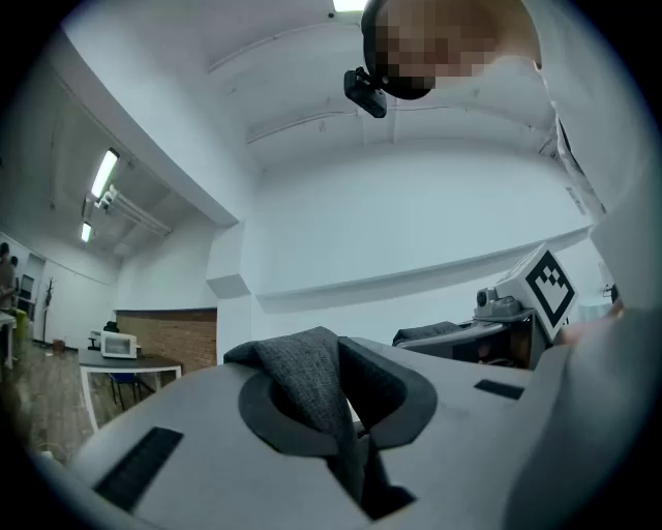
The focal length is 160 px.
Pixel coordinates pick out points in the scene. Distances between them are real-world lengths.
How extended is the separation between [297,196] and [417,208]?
46.38 inches

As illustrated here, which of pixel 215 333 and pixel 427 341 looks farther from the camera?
pixel 215 333

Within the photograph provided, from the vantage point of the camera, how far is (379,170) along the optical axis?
1.468m

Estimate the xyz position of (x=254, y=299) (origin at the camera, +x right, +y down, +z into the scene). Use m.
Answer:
(-0.667, 0.319, 1.259)

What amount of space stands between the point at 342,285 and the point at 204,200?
4.401 feet

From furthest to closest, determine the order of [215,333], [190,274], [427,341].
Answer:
[190,274] > [215,333] > [427,341]

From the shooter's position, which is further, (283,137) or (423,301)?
(283,137)

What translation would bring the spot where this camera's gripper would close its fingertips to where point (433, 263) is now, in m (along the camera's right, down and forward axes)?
(0.738, -0.048, 0.928)

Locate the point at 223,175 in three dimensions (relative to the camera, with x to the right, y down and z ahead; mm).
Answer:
(-1009, -815, 1186)

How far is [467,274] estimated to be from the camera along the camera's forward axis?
1.063m

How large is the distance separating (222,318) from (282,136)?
82.35 inches

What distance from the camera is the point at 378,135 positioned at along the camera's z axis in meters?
1.587

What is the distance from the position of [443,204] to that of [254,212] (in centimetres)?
191.2

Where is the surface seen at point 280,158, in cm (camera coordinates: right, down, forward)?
(-68.3, -138.3, 181.6)

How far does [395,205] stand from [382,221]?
0.689 feet

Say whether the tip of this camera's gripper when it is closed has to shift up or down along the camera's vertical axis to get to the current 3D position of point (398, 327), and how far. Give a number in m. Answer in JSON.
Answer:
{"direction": "down", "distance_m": 0.432}

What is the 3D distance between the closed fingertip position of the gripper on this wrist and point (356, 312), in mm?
1137

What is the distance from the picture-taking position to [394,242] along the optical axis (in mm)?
1160

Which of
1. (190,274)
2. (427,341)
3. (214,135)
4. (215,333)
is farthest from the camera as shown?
(190,274)

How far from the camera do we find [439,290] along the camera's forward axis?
1.088 m

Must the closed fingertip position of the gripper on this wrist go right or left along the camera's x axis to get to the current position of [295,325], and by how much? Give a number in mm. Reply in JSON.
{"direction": "left", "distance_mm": 318}

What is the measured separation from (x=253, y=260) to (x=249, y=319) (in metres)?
0.522

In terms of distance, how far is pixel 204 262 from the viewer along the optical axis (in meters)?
1.623

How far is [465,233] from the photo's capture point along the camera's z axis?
1054 mm

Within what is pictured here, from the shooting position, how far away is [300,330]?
48.37 inches

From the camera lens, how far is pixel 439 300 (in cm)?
106.3
